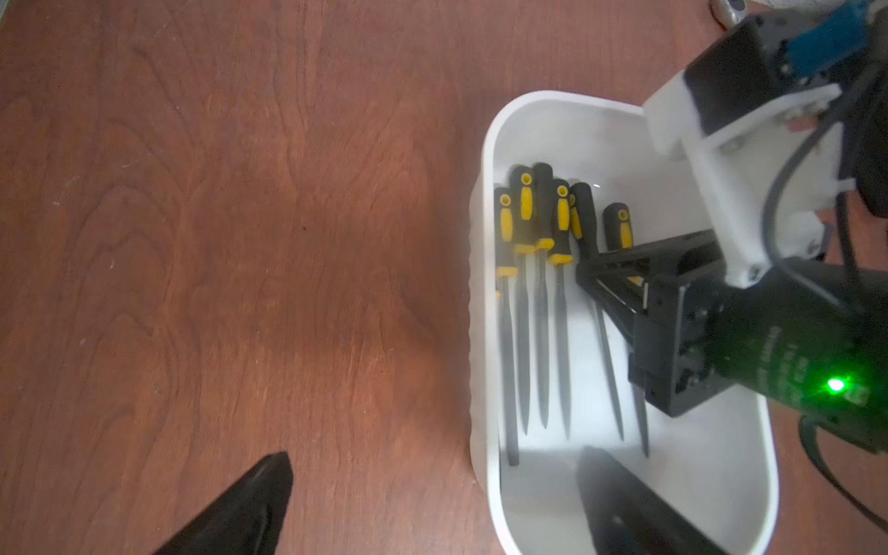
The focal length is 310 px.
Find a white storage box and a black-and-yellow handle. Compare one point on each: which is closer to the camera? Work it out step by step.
White storage box: pixel (710, 467), depth ~ 19.8 cm
Black-and-yellow handle: pixel (522, 183), depth ~ 23.5 cm
Comparison: 19.8 < 23.5
Closer to the camera: white storage box
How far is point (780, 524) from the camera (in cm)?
23.6
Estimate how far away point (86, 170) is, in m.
0.191
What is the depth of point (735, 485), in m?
0.184
